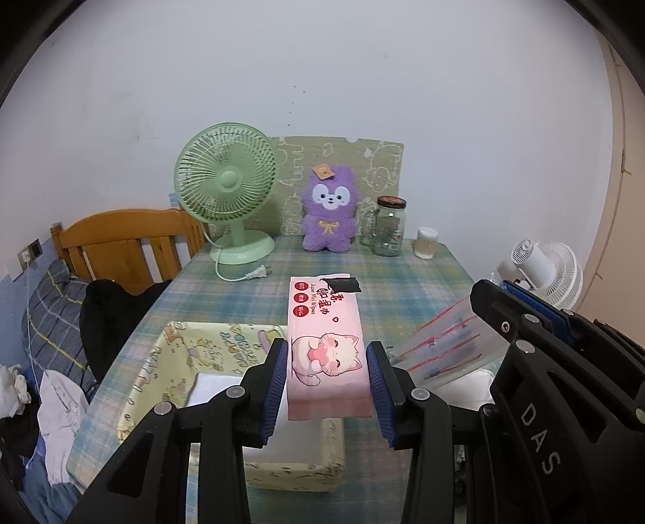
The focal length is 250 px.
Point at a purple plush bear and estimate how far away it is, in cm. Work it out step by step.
Location: (330, 200)
Edge pixels: (304, 208), (355, 208)
Size in the image = 355 - 304 = 51 px
True size: about 12.5 cm
Distance = focal length * true size / size in the image = 250 * 12.5 / 51 = 61.3 cm
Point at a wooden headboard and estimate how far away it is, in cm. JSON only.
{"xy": [124, 268], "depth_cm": 73.7}
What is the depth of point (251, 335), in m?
0.26
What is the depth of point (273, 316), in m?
0.42
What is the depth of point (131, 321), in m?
0.66
